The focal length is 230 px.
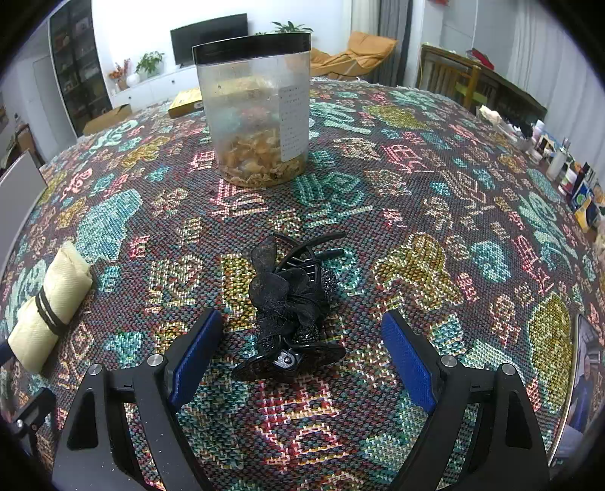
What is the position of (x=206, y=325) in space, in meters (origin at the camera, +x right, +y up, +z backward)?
(-0.040, -0.033, -0.092)

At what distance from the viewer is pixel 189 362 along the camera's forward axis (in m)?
0.070

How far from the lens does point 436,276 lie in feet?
0.413

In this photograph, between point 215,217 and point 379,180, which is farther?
point 379,180

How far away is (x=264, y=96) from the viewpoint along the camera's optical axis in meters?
0.123

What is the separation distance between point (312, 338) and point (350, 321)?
3.3cm

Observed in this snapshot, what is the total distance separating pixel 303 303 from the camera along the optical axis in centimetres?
9.8

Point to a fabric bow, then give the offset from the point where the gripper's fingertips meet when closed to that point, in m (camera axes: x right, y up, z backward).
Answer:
[291,306], offset (-0.004, 0.014, 0.035)

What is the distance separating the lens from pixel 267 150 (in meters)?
0.157

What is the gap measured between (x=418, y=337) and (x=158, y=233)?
178 millimetres

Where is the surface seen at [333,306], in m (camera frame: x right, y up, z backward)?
(0.018, -0.030, -0.121)

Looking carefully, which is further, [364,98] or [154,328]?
[364,98]

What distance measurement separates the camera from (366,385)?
0.095 meters

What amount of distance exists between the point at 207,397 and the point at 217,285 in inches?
2.53

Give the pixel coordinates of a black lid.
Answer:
[253, 48]

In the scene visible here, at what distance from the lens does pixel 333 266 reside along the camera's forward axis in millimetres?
136

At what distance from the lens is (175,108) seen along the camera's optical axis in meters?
0.300

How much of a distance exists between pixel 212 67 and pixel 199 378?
16.9cm

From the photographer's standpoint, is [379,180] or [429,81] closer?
[379,180]
